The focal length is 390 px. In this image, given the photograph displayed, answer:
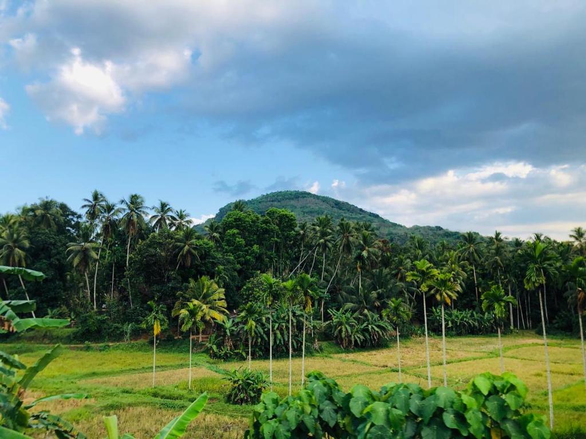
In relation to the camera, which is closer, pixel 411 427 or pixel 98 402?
pixel 411 427

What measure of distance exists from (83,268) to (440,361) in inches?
1558

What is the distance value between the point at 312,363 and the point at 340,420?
86.4 feet

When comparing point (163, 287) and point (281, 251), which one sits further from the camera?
point (281, 251)

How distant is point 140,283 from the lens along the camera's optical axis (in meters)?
43.8

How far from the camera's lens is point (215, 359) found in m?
36.9

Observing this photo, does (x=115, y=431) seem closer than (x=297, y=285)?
Yes

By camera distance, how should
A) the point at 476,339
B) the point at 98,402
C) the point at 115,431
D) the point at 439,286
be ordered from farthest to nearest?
the point at 476,339, the point at 439,286, the point at 98,402, the point at 115,431

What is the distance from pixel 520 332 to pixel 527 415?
51273 mm

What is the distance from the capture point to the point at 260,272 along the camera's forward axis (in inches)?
2142

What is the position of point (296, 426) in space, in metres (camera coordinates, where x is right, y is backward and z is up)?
(0.08, -10.04, -5.33)

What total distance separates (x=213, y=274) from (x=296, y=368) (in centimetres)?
1793

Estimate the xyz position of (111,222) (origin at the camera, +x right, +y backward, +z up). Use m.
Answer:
(-23.07, -49.62, -0.40)

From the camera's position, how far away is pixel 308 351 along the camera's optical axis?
40.5 m

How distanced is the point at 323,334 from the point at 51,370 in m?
27.1

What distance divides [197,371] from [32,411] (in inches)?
532

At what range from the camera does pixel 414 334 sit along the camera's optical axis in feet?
166

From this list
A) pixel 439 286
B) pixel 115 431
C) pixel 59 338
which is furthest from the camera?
pixel 59 338

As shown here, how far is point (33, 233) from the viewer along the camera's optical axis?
47844 millimetres

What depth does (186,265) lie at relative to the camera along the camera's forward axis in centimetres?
4444

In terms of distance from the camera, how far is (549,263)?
2089 centimetres

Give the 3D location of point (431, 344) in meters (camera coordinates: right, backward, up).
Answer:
(15.85, -44.81, -14.40)

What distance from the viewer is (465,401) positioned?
347 inches
